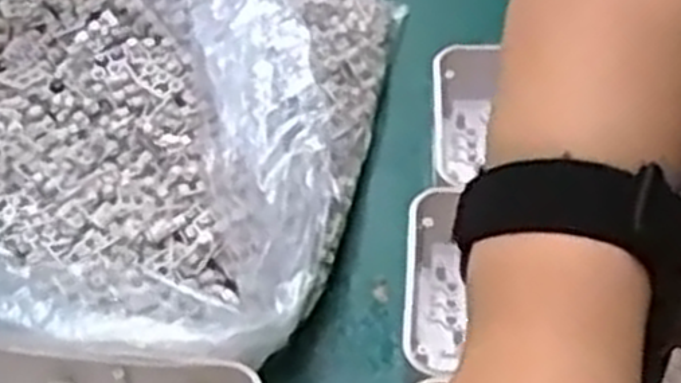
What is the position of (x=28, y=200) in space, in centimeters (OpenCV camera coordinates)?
(-15.3, 0.5, 51.4)

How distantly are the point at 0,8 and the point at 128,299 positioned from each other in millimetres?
194

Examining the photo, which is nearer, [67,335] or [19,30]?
[67,335]

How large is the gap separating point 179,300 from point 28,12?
0.197 meters

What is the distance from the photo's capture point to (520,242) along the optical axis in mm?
296

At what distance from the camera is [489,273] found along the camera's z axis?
30.5 centimetres

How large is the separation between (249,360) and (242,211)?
0.072 m

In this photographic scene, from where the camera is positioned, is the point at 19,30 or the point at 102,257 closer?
the point at 102,257

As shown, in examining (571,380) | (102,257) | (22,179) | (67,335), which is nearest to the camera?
(571,380)

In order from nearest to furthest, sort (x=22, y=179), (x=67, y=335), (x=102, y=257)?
1. (x=67, y=335)
2. (x=102, y=257)
3. (x=22, y=179)

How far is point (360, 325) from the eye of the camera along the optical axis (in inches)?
19.16

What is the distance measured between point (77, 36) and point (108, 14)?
0.81 inches

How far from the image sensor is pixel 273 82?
0.480m

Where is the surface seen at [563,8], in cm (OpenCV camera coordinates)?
(6.5, -5.4, 32.3)

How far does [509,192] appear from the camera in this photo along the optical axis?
1.044ft

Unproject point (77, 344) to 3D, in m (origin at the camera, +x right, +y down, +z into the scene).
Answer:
(-0.102, 0.060, 0.412)

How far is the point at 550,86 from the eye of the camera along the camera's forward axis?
321mm

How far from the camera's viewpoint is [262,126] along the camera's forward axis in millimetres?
469

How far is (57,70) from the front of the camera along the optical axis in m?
0.553

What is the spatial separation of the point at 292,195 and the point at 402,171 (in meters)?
0.108

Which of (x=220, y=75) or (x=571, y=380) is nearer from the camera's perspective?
(x=571, y=380)

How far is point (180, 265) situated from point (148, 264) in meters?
0.015

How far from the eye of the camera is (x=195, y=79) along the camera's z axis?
1.749ft
